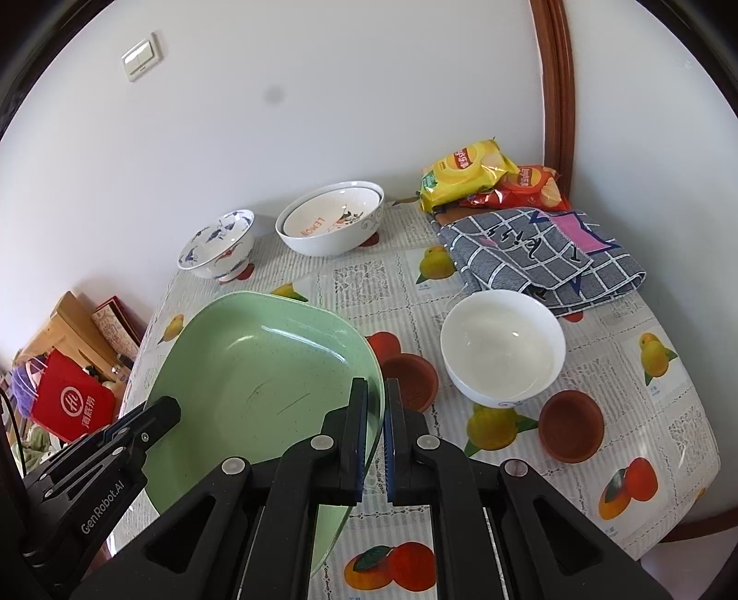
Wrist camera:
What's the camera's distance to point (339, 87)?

40.3 cm

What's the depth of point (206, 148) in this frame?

43.7 cm

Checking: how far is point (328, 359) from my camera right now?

15.3 cm

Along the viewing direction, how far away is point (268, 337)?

16.3 cm

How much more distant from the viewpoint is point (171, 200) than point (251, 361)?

33.6 cm

